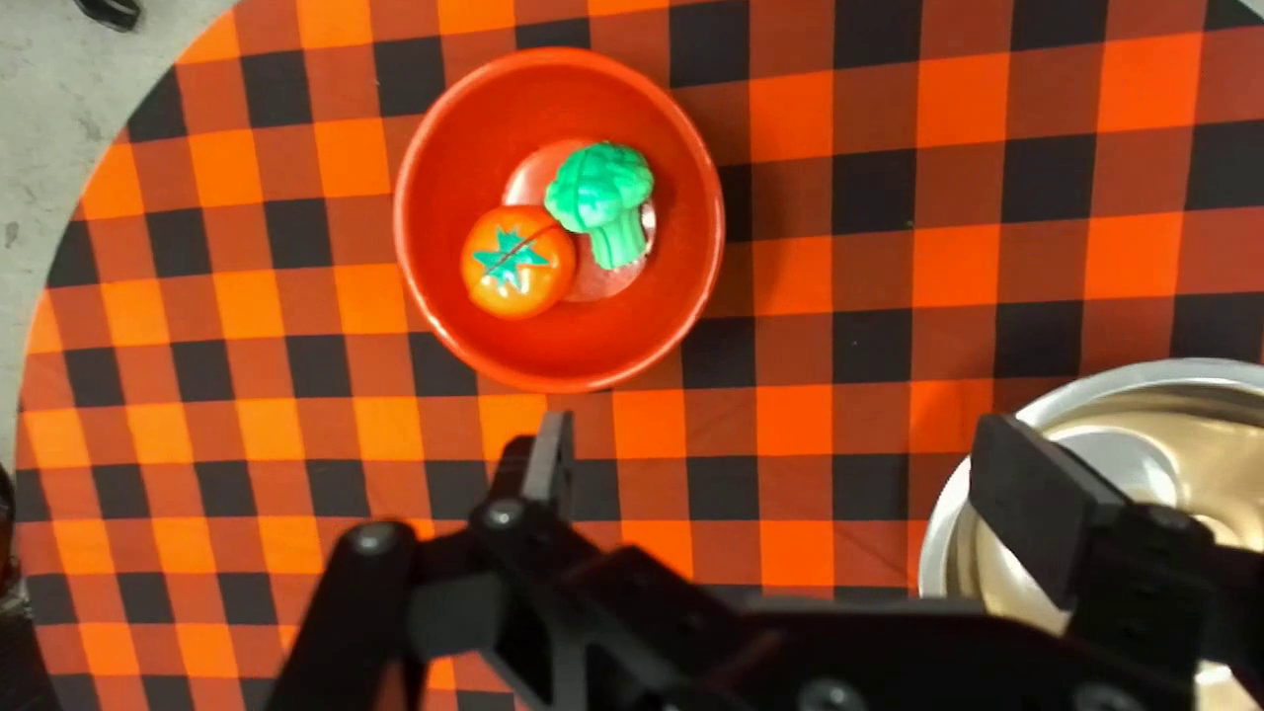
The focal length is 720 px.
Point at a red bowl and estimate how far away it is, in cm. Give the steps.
Position in the image: (546, 97)
Opposite edges: (483, 67), (635, 373)
Size in pixels = sqrt((635 - 483)^2 + (373 - 67)^2) = 342 px
Physical size ≈ 17.0 cm
Depth = focal length * physical size / size in pixels = 720 * 17.0 / 342 = 35.8 cm
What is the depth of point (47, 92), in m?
1.411
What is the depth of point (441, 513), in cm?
45.6
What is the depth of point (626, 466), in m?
0.427
